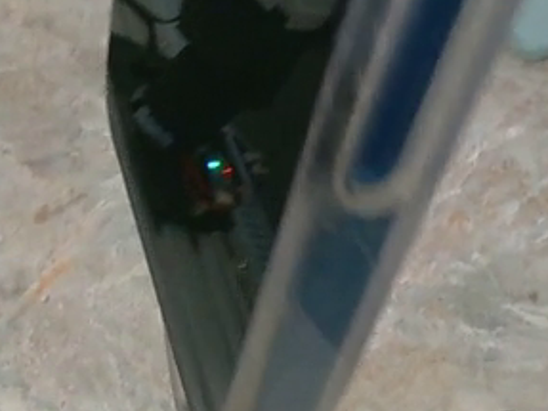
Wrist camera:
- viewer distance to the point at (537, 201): 36.3 cm.
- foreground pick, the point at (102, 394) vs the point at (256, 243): The point at (256, 243).
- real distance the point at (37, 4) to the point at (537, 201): 36.9 cm.
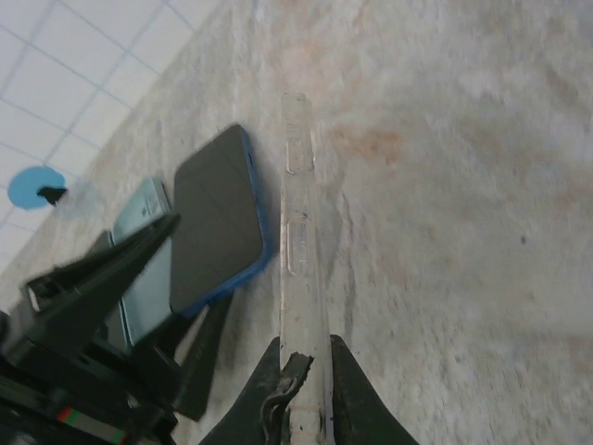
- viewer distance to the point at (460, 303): 15.3 cm.
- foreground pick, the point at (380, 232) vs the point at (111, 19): The point at (380, 232).
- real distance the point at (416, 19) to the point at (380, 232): 13.5 cm.
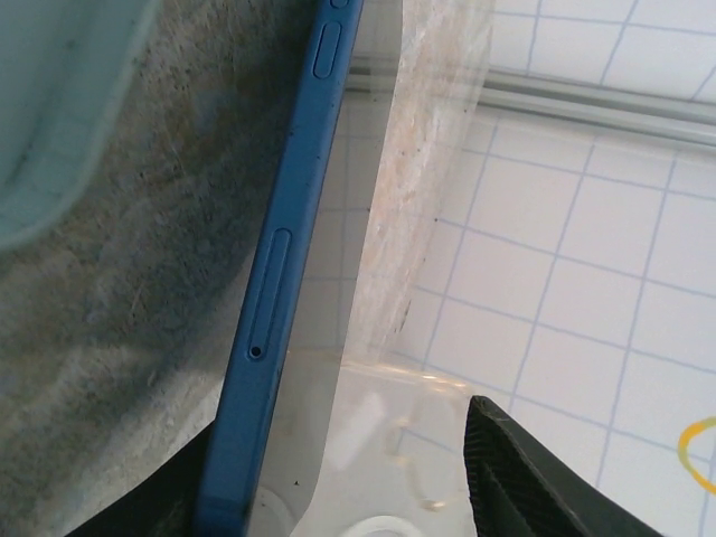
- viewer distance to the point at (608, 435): 38.7 cm.
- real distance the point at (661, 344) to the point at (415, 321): 22.5 cm.
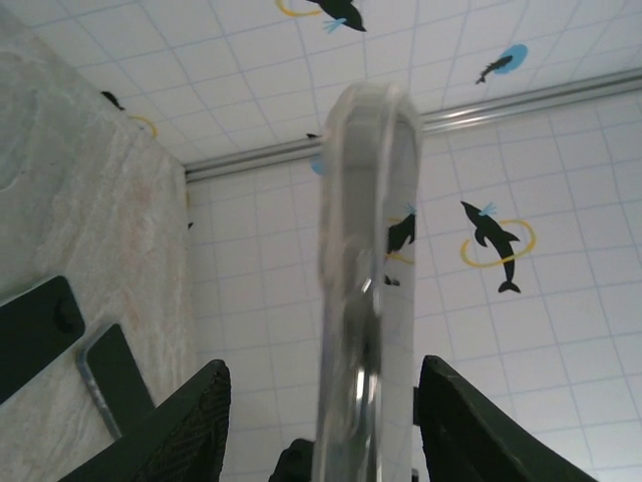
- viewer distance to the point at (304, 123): 73.3 cm.
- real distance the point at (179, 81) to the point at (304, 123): 23.9 cm.
